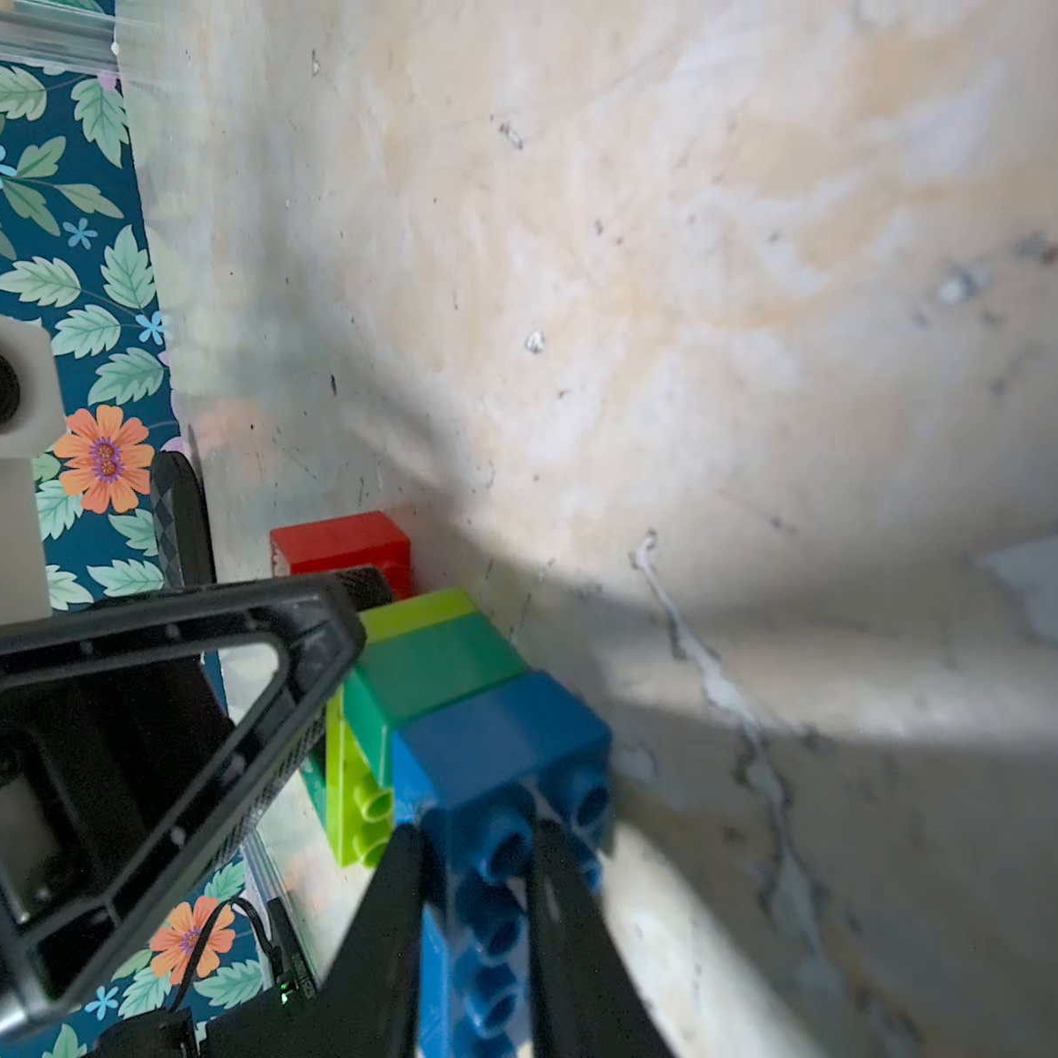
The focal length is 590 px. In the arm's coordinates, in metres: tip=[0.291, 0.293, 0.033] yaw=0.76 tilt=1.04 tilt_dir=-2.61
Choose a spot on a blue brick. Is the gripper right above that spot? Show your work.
Blue brick: at (494, 762)
Going straight down, the gripper lands at: (580, 796)
Gap right in the picture ~ 0.003 m
Gap up in the picture ~ 0.016 m
Picture right, in the arm's axes = (cos(yaw), sin(yaw)) = (cos(0.76), sin(0.76)) = (0.725, 0.689)
Picture up, in the arm's axes = (-sin(yaw), cos(yaw)) = (-0.689, 0.725)
Move = gap right * picture right + gap up * picture up = 0.003 * (0.725, 0.689) + 0.016 * (-0.689, 0.725) = (-0.009, 0.014) m
Goal = tip + move = (0.291, 0.293) + (-0.009, 0.014) = (0.282, 0.307) m
Length of the move = sqrt((-0.009)**2 + 0.014**2) = 0.017 m
Lined up (within 0.02 m)? 0.017 < 0.02, so yes
